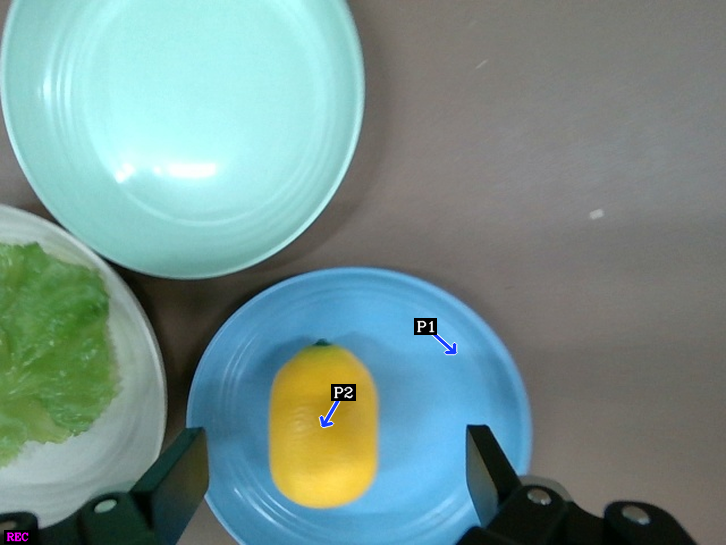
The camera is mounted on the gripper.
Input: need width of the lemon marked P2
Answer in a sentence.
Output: A grasp on the lemon marked P2 requires a jaw opening of about 5.6 cm.
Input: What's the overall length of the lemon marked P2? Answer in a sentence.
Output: The longest visible dimension of the lemon marked P2 is 8.2 cm.
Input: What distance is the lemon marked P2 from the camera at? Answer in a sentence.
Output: From where the picture was taken, the lemon marked P2 is about 21.9 cm away.
